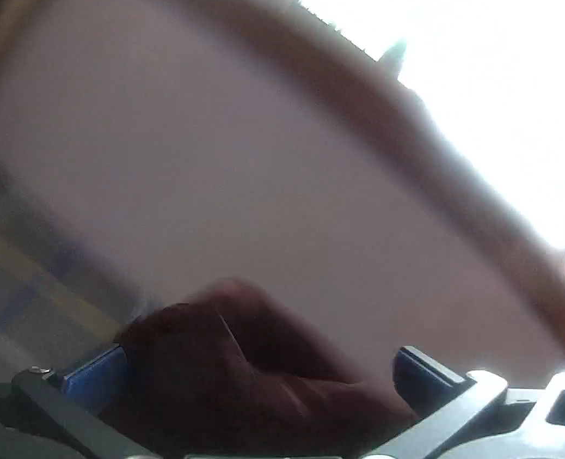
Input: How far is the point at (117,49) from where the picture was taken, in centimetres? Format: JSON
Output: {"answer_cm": 44.1}
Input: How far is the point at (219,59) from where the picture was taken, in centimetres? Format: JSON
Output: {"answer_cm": 46.0}
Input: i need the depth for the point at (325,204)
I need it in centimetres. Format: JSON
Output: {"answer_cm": 50.4}
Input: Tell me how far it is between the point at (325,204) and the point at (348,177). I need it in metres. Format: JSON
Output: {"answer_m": 0.045}
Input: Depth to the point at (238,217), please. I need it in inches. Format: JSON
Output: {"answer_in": 19.5}
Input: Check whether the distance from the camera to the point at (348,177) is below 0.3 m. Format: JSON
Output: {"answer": false}
